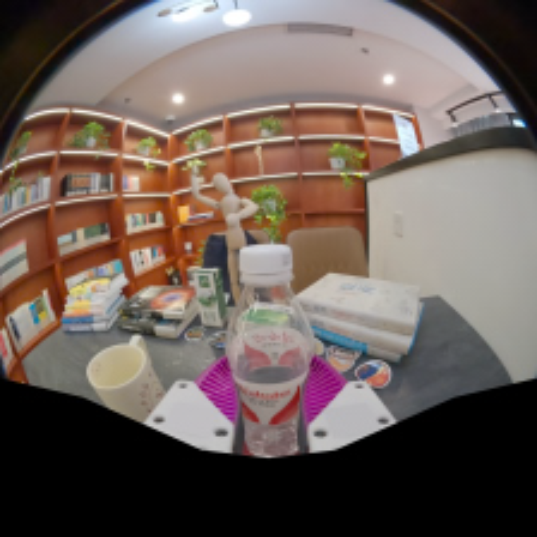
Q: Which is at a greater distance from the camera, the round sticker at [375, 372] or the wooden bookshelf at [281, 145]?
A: Probably the wooden bookshelf.
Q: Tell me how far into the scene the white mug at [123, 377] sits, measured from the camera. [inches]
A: Roughly 7.9 inches.
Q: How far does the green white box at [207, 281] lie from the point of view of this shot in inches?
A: That's 17.0 inches.
